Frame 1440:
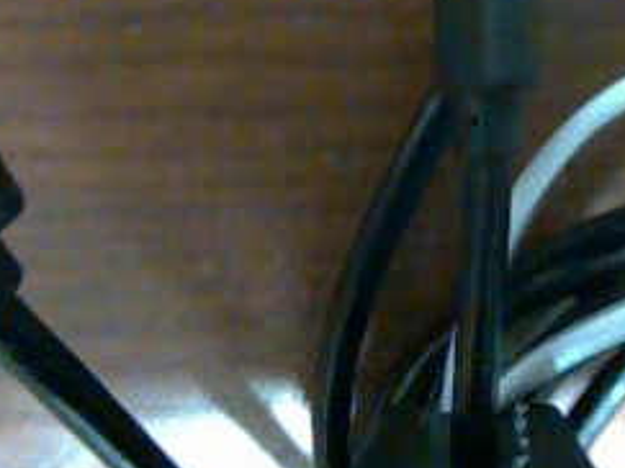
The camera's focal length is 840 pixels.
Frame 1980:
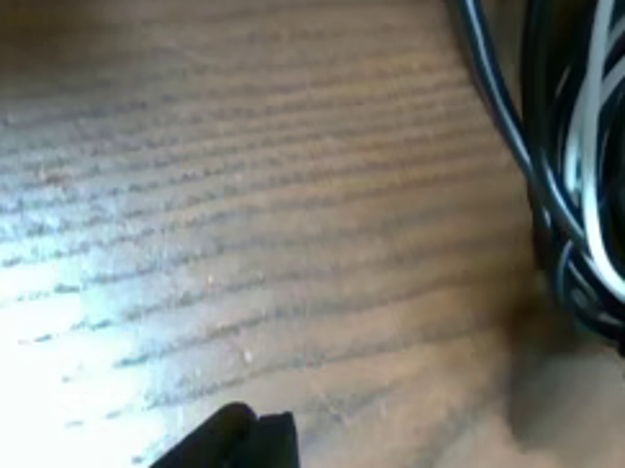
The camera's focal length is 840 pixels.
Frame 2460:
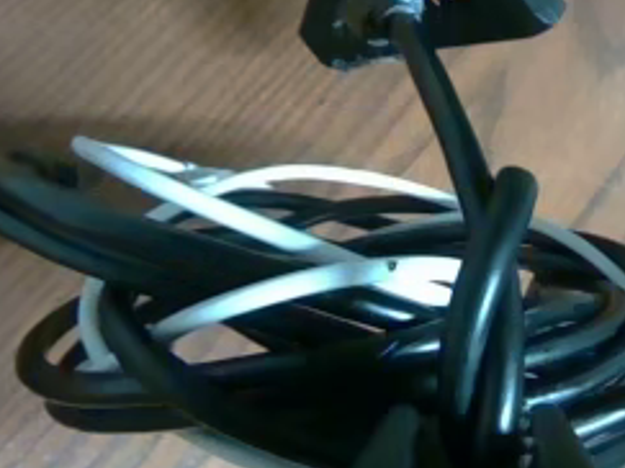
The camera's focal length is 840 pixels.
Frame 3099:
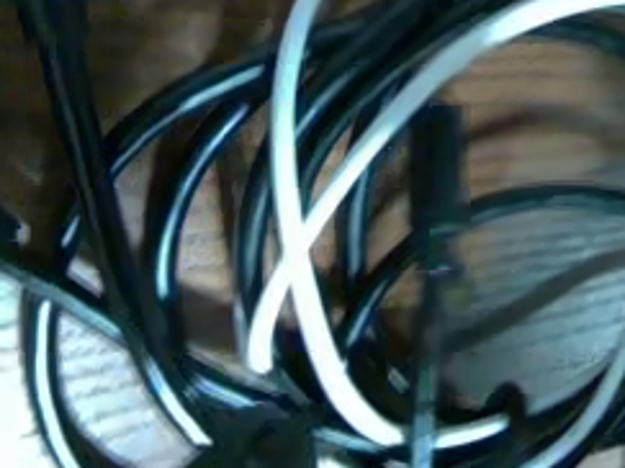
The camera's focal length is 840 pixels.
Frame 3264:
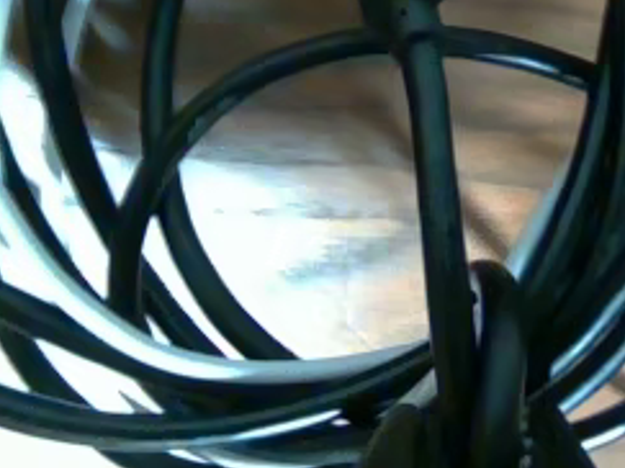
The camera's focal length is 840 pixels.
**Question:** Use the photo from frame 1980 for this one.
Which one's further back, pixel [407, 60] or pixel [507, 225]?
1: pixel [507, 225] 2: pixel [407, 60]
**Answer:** 1

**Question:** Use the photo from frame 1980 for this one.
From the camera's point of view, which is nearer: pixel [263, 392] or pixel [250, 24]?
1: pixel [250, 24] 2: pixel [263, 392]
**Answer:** 1

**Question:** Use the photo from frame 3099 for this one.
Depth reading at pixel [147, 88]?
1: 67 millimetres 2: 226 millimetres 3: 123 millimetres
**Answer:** 3

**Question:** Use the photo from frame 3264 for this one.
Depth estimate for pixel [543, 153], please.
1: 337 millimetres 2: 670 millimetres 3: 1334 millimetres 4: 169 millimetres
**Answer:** 4

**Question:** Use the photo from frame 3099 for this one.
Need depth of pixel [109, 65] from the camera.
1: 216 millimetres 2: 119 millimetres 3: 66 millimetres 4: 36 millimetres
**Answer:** 2

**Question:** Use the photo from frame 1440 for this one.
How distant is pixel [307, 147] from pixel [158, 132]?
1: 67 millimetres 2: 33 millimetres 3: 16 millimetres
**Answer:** 3

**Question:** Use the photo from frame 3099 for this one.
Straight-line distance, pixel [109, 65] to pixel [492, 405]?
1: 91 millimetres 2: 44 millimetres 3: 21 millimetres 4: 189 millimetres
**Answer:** 1

